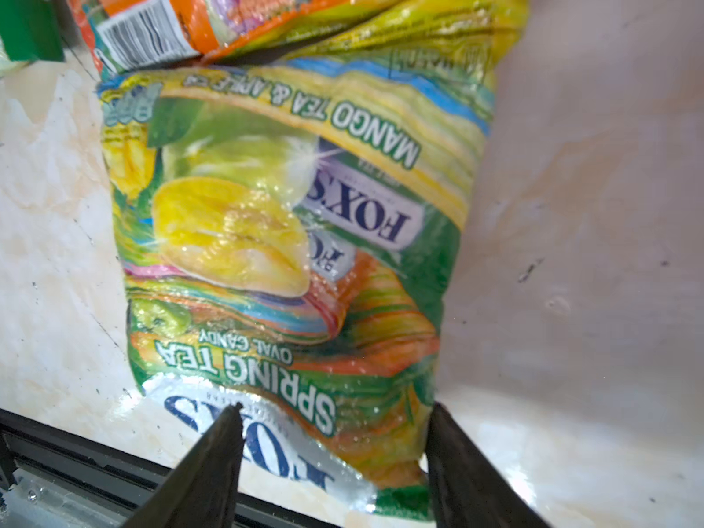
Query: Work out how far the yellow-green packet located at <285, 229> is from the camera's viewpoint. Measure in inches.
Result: 3 in
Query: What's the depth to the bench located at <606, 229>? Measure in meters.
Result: 0.09 m
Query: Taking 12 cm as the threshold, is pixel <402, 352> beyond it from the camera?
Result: no
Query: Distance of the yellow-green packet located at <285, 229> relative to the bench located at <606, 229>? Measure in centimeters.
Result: 9 cm
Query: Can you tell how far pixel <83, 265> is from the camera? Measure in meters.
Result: 0.16 m
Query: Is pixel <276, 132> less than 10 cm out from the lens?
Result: yes
